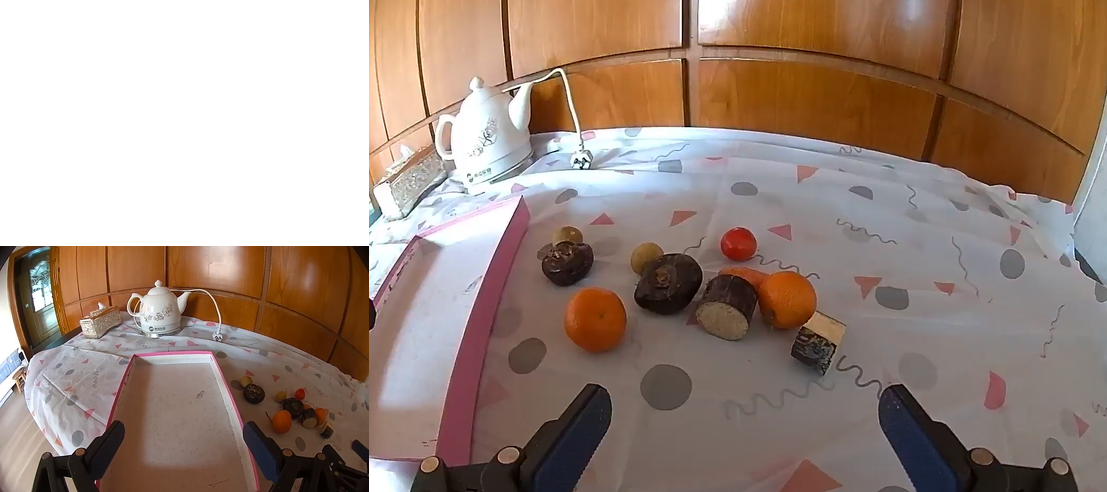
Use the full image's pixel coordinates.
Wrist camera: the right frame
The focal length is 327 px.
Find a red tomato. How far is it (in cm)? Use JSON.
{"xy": [738, 243], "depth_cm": 26.5}
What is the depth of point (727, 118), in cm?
45.6
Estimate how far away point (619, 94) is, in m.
0.439
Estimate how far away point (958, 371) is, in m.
0.194
